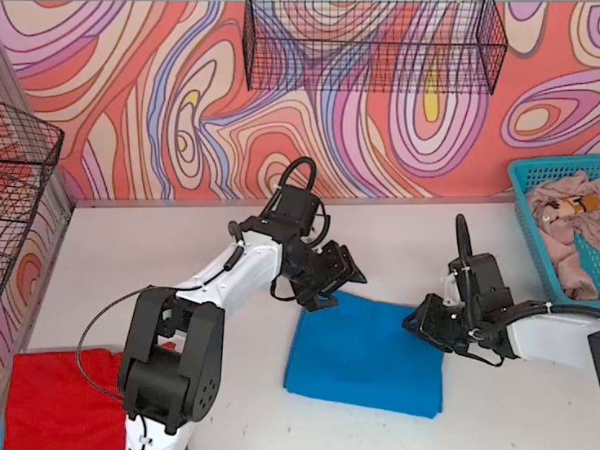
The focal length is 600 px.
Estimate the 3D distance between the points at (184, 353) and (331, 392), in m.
0.385
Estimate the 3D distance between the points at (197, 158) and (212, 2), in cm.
32.0
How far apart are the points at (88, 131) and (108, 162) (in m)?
0.082
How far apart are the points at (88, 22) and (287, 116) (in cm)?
37.0
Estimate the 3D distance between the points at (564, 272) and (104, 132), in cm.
87.8
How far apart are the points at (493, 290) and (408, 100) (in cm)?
45.2
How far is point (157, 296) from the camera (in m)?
0.623
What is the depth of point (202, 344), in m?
0.602
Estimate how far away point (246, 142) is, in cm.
118.1
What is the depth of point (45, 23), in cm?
97.5
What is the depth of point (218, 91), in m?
1.086
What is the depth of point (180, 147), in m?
1.183
